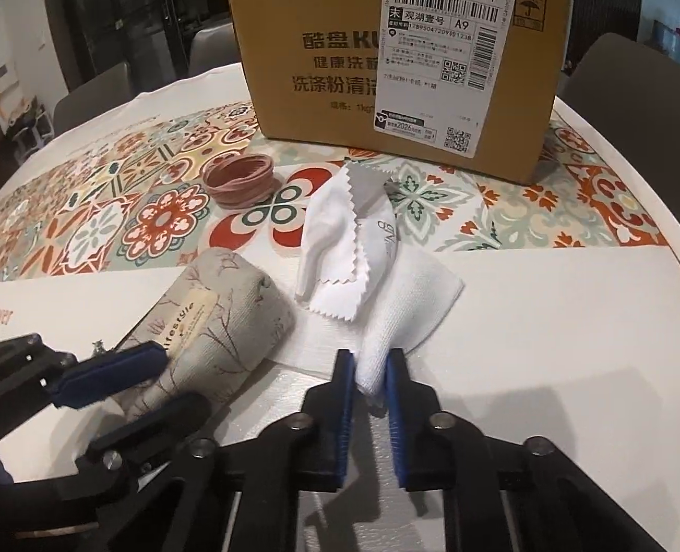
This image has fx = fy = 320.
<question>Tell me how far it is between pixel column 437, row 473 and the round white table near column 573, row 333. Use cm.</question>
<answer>10.6</answer>
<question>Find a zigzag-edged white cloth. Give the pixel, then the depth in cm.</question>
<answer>column 333, row 249, 14.6 cm</answer>
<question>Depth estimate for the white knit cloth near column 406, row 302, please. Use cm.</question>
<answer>13.3</answer>
